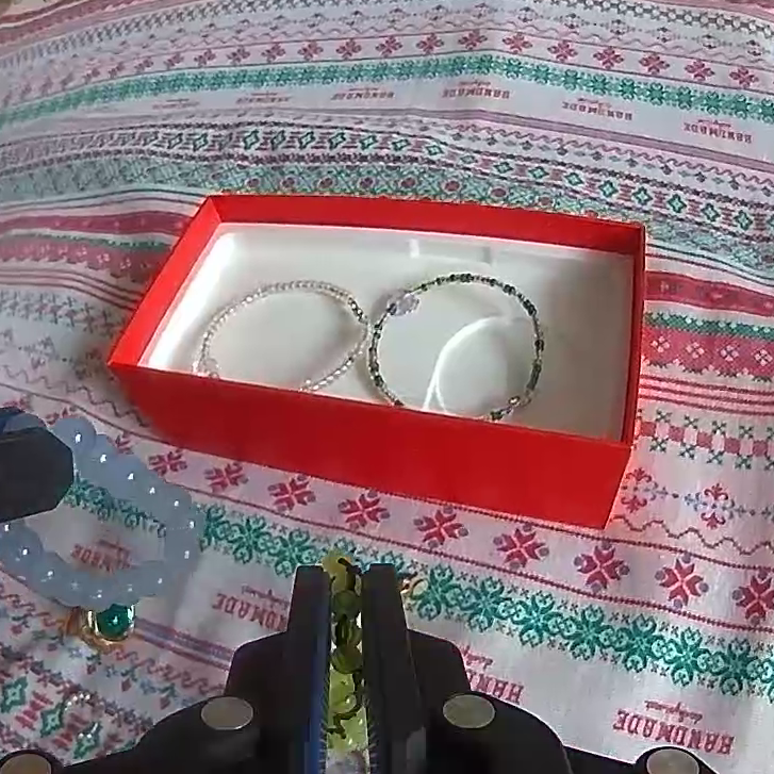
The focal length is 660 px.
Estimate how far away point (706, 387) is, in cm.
22.9
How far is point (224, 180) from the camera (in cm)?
33.7
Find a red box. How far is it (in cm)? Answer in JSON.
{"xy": [376, 440], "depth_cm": 20.6}
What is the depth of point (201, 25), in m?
0.438
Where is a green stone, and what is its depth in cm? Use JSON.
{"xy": [109, 619], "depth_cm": 22.5}
